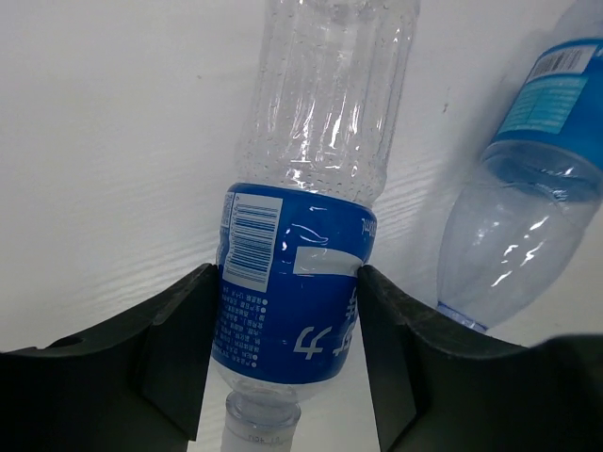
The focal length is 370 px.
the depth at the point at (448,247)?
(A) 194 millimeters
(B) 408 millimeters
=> A
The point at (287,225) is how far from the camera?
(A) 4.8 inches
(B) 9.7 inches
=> A
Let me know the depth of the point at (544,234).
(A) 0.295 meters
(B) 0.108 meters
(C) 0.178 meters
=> C
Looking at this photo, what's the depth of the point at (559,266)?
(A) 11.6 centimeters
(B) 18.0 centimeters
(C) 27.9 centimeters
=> B
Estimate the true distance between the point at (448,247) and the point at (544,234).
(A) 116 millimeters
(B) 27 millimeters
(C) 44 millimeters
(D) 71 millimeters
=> C
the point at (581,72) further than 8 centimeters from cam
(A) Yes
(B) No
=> A
